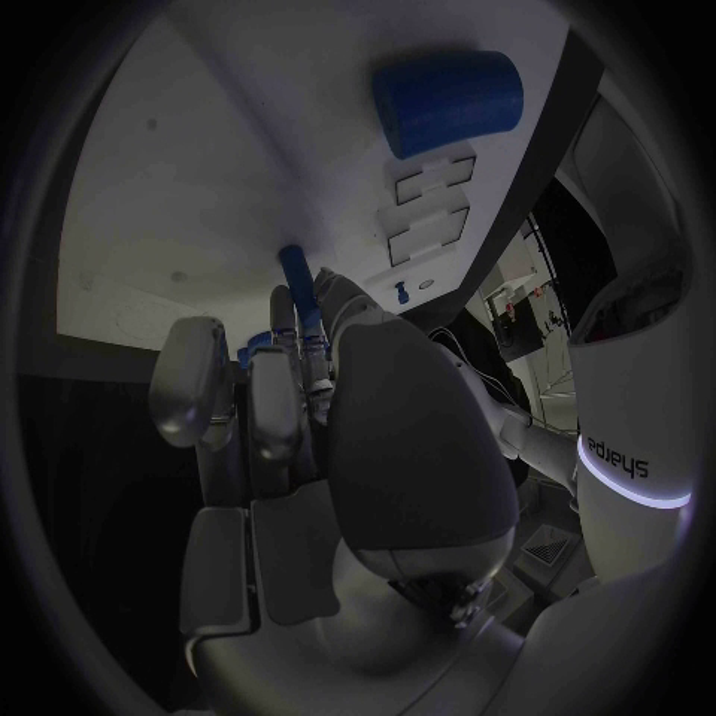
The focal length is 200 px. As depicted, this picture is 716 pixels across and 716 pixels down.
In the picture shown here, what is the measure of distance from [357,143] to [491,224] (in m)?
0.18

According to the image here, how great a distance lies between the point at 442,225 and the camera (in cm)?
13.4

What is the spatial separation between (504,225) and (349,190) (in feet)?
0.70

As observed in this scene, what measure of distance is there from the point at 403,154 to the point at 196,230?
3.98 inches

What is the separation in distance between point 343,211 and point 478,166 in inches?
4.10

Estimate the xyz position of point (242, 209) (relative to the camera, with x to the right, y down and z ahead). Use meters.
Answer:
(-0.055, -0.058, 0.080)

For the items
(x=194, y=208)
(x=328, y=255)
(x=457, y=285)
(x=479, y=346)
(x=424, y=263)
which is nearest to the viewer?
(x=194, y=208)

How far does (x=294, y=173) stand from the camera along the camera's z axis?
86 millimetres

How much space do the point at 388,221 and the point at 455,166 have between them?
55 millimetres

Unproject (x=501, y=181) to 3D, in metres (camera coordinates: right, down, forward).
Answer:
(0.128, -0.122, 0.119)

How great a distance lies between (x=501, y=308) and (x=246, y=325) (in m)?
1.81

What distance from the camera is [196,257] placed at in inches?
3.47

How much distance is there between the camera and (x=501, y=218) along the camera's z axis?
0.559 feet

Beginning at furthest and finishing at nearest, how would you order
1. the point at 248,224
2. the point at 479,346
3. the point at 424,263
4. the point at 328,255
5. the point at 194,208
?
the point at 479,346
the point at 424,263
the point at 328,255
the point at 248,224
the point at 194,208

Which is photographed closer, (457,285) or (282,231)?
(282,231)

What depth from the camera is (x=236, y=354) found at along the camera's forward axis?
26.4cm

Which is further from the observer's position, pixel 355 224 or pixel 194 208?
pixel 355 224

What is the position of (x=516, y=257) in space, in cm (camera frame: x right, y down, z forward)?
(129.9, -64.0, 120.4)

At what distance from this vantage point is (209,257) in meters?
0.09

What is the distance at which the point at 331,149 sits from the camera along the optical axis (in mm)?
81

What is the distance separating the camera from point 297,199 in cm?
8.9

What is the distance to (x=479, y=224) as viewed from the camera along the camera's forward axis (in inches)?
6.78

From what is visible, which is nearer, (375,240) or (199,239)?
(199,239)
